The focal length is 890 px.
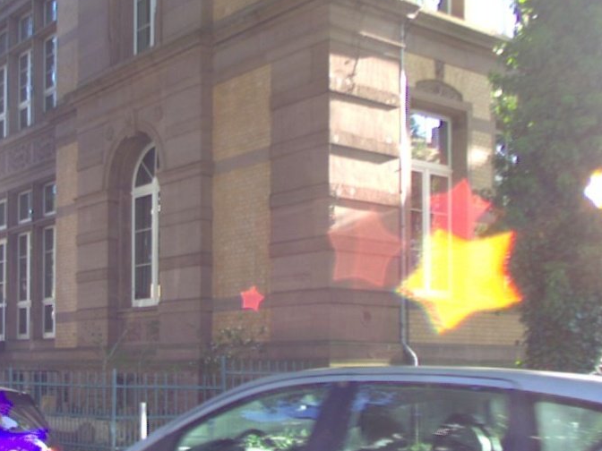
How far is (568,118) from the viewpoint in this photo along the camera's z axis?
10.3 m

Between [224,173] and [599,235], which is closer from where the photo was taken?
[599,235]

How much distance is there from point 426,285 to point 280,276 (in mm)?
2642

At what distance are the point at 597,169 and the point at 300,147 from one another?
4.64 metres

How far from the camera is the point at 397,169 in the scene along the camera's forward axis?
14.1 metres

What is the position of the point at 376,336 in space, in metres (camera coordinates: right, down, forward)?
(1.09, 1.60, 13.53)

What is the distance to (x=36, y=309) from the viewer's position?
1961 cm

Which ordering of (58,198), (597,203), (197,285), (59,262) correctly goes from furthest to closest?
(58,198), (59,262), (197,285), (597,203)

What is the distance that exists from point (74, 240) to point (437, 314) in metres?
7.70

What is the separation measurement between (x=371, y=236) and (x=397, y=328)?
55.8 inches

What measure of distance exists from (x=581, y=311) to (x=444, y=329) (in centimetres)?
512

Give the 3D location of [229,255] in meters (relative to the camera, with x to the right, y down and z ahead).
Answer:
(-1.16, 0.46, 14.67)

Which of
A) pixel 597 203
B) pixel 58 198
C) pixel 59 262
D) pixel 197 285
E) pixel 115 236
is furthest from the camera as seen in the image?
pixel 58 198

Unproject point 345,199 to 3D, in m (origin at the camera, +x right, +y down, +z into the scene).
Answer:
(0.58, -0.34, 13.29)

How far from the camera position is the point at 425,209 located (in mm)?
15157

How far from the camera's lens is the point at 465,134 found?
1586 cm

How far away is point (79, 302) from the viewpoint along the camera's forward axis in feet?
57.0

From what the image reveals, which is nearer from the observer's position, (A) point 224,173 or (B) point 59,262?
(A) point 224,173

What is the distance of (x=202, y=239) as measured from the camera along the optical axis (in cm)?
1479

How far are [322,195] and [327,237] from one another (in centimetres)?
60

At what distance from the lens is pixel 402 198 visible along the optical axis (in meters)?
14.2

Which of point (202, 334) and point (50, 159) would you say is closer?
point (202, 334)

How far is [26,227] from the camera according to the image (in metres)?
20.3
